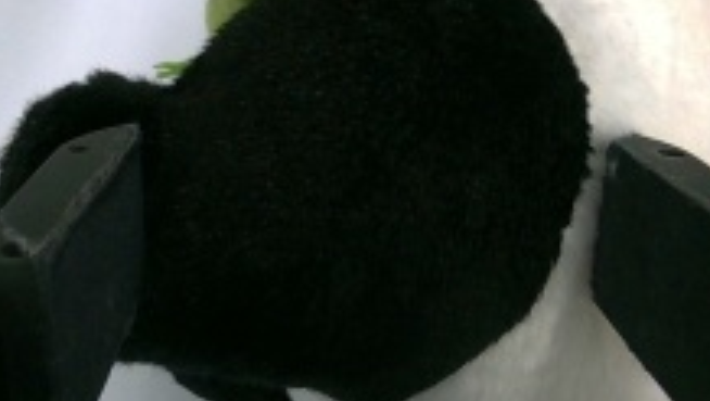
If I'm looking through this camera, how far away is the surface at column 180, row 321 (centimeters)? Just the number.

9.2

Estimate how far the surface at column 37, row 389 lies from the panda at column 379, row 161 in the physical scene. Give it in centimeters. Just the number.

4.6

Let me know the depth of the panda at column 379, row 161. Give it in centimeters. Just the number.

9.0

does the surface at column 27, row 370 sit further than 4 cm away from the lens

yes

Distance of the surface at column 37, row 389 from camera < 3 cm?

no

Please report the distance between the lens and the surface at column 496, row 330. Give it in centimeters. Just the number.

9.5

